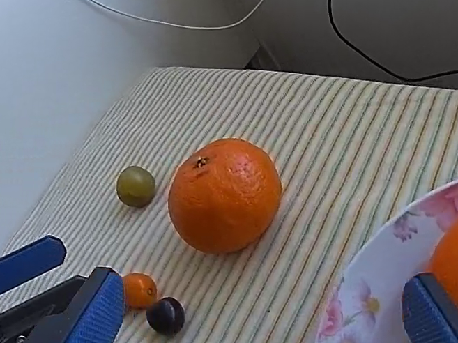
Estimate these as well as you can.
Input: I'm trying to figure out the layout here. Is the green fruit at 135,183 on the left or the right of the large orange at 224,196 in the photo? Format: JSON
Output: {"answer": "left"}
Input: Quick check: is the large orange at 224,196 narrow enough for fingers that open to 3 centimeters? Format: JSON
Output: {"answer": false}
Input: What camera-frame translation would place the large orange at 224,196 exactly where the dark fruit at 166,315 is (left/right, up/down, forward/back)? I need it in cm. Positive means left and down and forward. Format: JSON
Output: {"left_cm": 4, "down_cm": 7, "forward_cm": 1}
Input: For reaching the dark fruit at 166,315, does the green fruit at 135,183 go up or down in the picture? Format: JSON
Output: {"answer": "down"}
